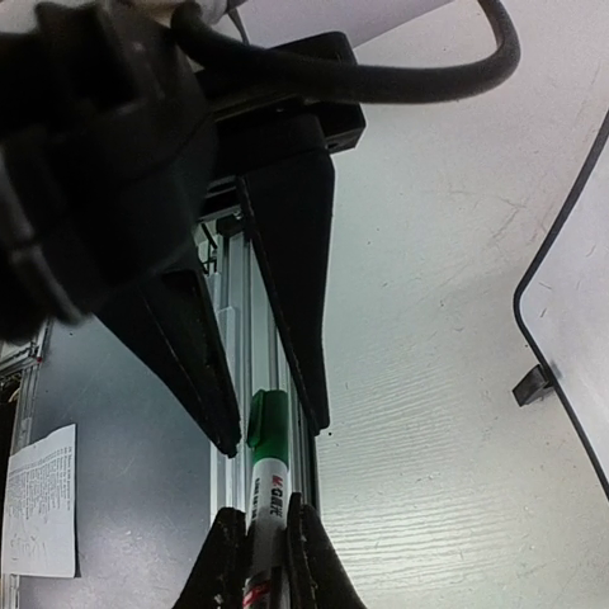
> Work out how far the gripper fingertips are from the green cap.
A. 13mm
B. 23mm
C. 38mm
C. 38mm
